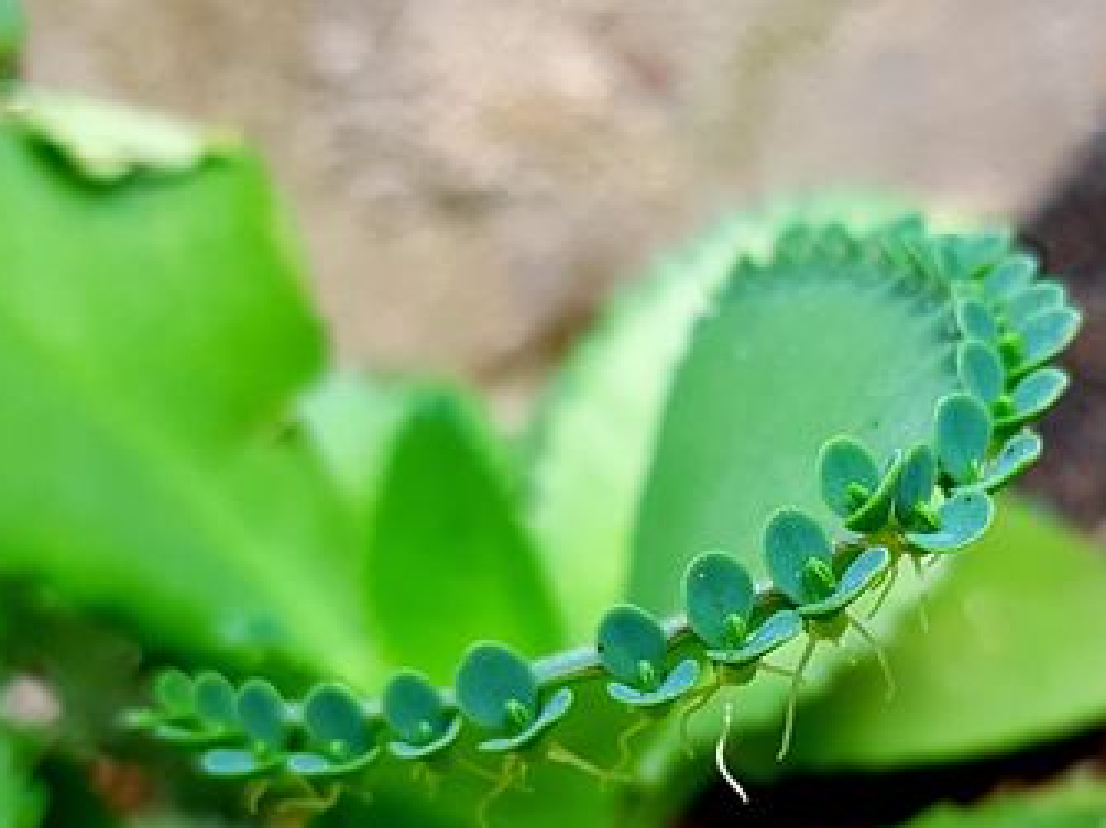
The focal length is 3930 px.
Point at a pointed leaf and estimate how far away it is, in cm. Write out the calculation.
Location: (453, 545)
Edges: (430, 397), (453, 668)
Span in the image = sqrt((453 - 430)^2 + (668 - 397)^2) = 272 px
Actual span: about 2.4 cm
Depth = focal length * actual span / span in the image = 3930 * 2.4 / 272 = 34.7 cm
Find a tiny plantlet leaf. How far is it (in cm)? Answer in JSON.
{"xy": [760, 641], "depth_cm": 26.4}
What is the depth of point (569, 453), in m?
0.384
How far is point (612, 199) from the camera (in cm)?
44.0
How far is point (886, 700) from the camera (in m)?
0.393
